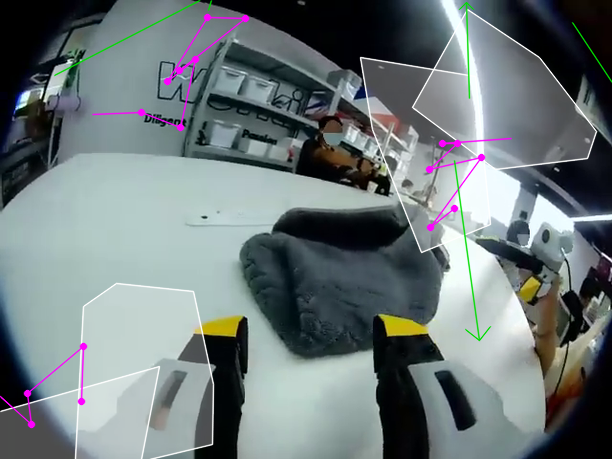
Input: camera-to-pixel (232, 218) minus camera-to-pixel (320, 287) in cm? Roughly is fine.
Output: roughly 14 cm
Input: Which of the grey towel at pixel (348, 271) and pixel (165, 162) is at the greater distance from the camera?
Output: pixel (165, 162)
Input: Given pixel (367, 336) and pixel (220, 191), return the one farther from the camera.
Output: pixel (220, 191)
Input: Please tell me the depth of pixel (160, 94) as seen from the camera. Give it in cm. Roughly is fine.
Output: roughly 138 cm
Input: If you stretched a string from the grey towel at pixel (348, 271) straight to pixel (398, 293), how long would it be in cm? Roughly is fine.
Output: roughly 6 cm
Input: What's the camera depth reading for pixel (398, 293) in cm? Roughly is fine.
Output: roughly 19 cm
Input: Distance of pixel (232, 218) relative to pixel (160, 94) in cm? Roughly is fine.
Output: roughly 234 cm
